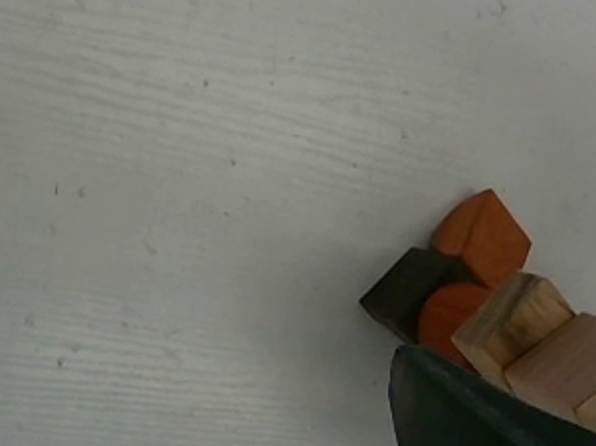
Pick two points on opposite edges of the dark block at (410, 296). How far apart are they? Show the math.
Physical size ≈ 3.2 cm
Endpoints: (385, 324), (448, 256)
Apparent size = √((448 - 385)² + (324 - 256)²) = 93 px
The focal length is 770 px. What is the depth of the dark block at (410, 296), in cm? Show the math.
Depth = focal length · physical size / apparent size = 770 · 3.2 / 93 = 26.5 cm
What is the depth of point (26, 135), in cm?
24.6
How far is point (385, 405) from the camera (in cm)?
29.8
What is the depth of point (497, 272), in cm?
27.3
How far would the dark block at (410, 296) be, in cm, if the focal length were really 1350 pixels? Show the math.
Depth = focal length · physical size / apparent size = 1350 · 3.2 / 93 = 46.5 cm
